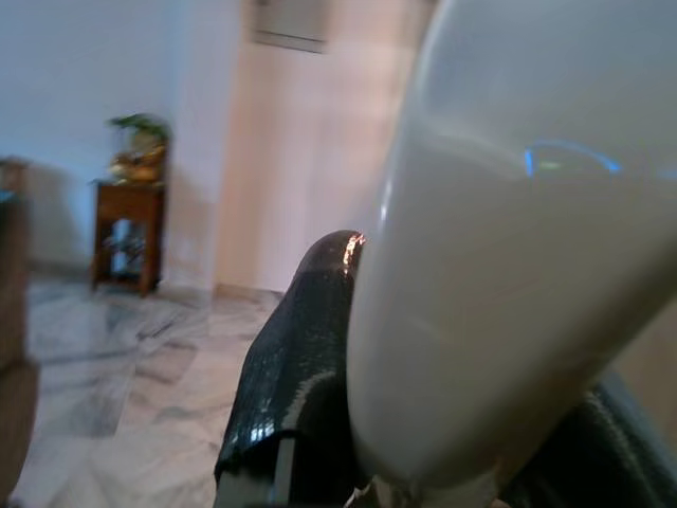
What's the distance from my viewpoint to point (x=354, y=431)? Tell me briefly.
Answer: Along the camera's viewing axis, point (x=354, y=431) is 0.067 m out.
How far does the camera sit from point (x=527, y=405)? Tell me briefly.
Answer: Along the camera's viewing axis, point (x=527, y=405) is 0.058 m out.
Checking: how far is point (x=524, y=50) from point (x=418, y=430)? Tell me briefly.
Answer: From point (x=524, y=50) to point (x=418, y=430) it is 0.053 m.
